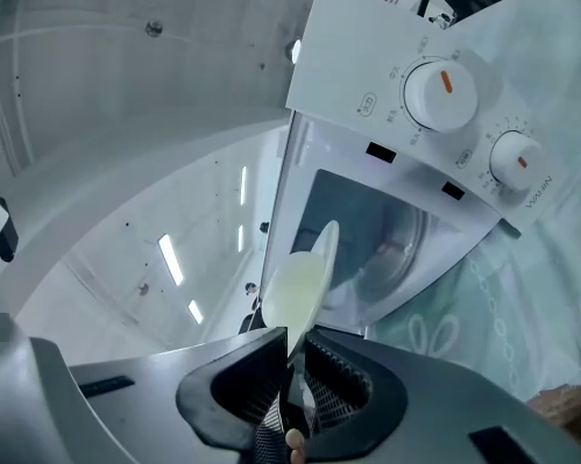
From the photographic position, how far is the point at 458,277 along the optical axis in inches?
6.88

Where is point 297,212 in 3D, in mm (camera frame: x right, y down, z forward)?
(7, -21, 187)

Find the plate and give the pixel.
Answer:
(303,286)

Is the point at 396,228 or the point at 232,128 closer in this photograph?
the point at 396,228

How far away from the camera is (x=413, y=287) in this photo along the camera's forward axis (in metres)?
0.221

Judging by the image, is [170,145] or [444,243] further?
[170,145]

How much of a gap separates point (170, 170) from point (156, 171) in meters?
0.150

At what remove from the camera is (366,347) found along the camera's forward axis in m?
0.070

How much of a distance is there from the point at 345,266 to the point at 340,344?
404 millimetres

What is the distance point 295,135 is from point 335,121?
1.75 inches

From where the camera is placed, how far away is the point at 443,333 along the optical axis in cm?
16.4

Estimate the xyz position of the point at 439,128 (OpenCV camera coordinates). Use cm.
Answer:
(8.7, -6.3, 7.7)

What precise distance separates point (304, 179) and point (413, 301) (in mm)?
272

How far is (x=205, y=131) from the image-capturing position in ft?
5.688

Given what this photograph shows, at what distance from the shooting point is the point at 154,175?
1198 millimetres

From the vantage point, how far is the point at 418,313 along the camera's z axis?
225 mm

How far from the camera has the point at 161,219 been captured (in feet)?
9.385

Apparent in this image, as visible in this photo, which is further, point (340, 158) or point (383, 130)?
point (340, 158)
